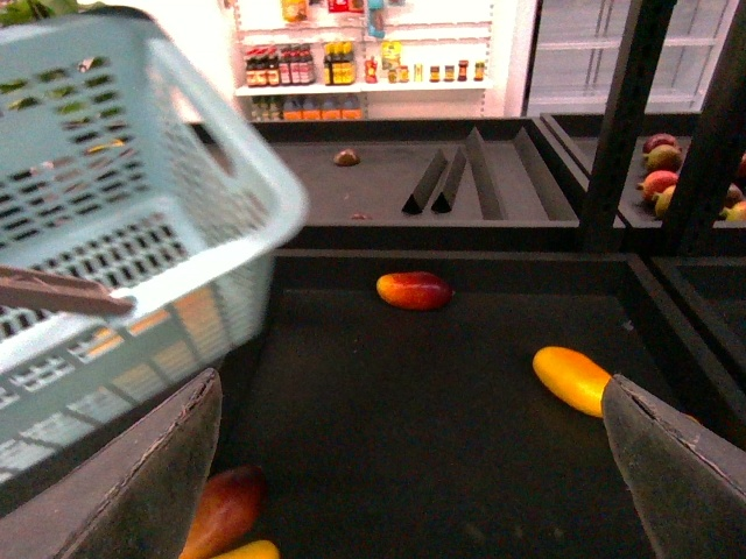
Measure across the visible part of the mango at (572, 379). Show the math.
Real size ≈ 6.3 cm
Opposite edges: (559, 398), (587, 358)
Apparent size = sqrt((587 - 559)^2 + (398 - 358)^2) = 49 px
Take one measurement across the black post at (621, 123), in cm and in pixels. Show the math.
Real size ≈ 5.2 cm
Opposite edges: (604, 119), (641, 128)
Apparent size = sqrt((641 - 604)^2 + (128 - 119)^2) = 38 px
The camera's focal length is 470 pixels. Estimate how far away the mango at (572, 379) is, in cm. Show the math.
Distance = focal length * real size / apparent size = 470 * 6.3 / 49 = 60.4 cm
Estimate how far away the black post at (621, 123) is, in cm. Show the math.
Distance = focal length * real size / apparent size = 470 * 5.2 / 38 = 64.3 cm
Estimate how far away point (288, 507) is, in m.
0.493
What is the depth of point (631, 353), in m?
0.675
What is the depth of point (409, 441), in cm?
56.7
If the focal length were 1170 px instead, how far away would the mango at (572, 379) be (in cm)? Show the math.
Distance = focal length * real size / apparent size = 1170 * 6.3 / 49 = 150.4 cm
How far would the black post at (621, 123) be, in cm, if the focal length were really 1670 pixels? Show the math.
Distance = focal length * real size / apparent size = 1670 * 5.2 / 38 = 228.5 cm
